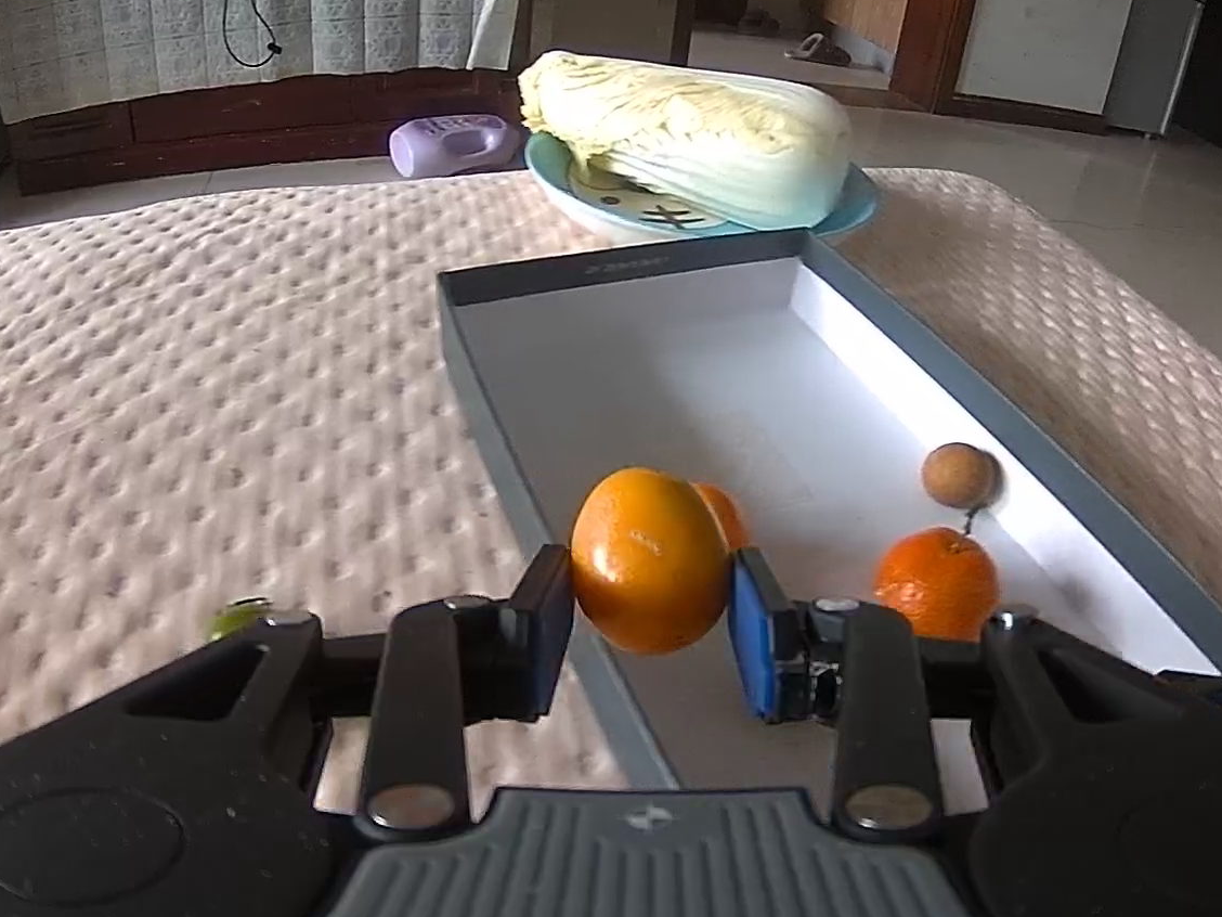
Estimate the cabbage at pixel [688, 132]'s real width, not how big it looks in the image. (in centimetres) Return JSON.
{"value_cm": 7.4}
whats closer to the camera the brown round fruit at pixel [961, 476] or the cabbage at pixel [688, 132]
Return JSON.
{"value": "brown round fruit"}
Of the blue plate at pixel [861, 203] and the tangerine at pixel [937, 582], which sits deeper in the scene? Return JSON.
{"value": "blue plate"}
